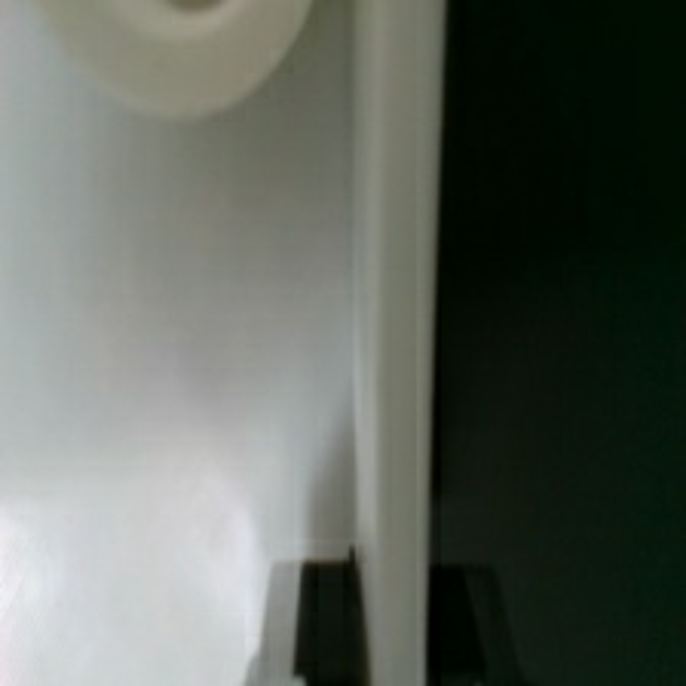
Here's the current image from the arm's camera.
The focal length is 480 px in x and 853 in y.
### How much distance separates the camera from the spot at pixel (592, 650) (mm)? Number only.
114

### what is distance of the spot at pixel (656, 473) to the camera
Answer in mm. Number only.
106

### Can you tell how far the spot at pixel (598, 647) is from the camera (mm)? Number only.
114

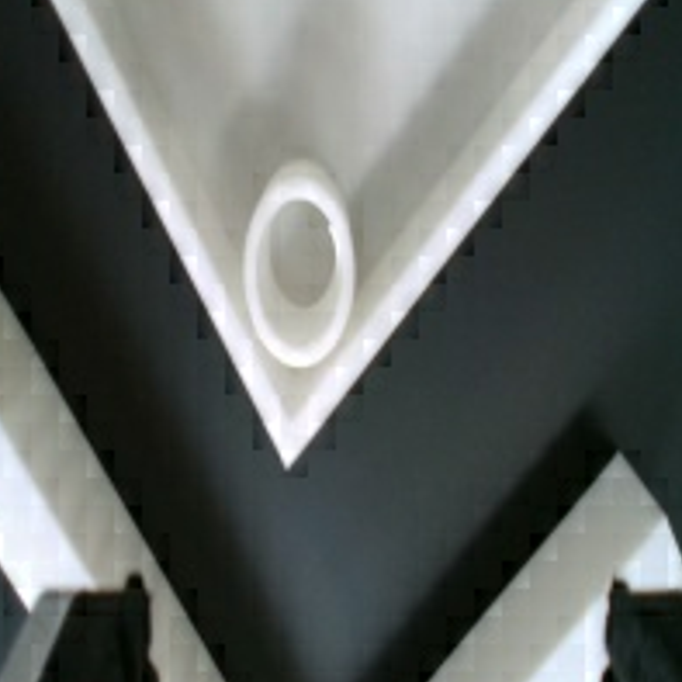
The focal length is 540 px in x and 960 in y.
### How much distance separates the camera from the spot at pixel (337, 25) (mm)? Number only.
173

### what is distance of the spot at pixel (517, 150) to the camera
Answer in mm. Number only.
155

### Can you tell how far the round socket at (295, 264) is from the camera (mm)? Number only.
186

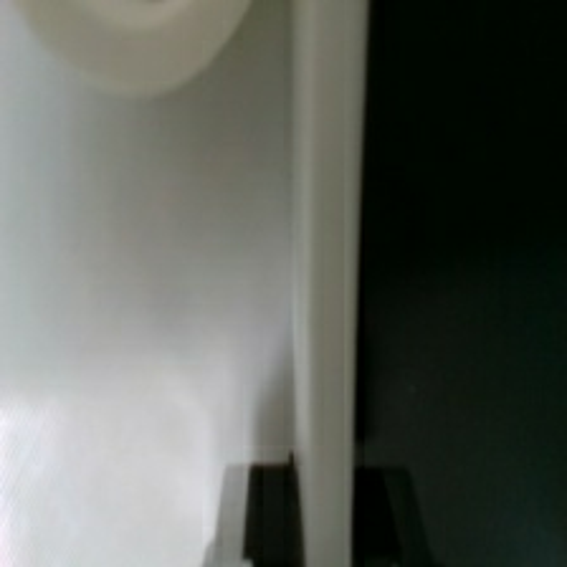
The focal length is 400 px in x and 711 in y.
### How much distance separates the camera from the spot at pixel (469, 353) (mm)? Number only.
94

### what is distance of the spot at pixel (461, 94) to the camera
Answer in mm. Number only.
81

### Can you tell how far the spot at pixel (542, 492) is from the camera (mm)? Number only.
104

